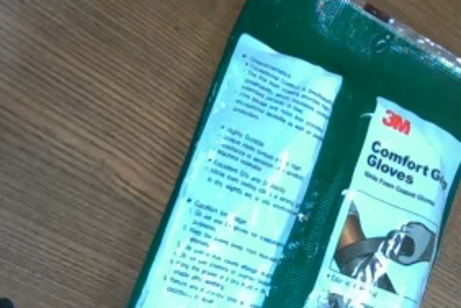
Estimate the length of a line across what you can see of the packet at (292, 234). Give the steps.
Physical span ≈ 12.4 cm
Edges: (176, 189), (424, 285)
Span in the image = √((424 − 176)² + (285 − 189)²) = 266 px
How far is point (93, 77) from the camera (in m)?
0.221
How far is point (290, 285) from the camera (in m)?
0.227
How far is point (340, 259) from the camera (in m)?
0.236
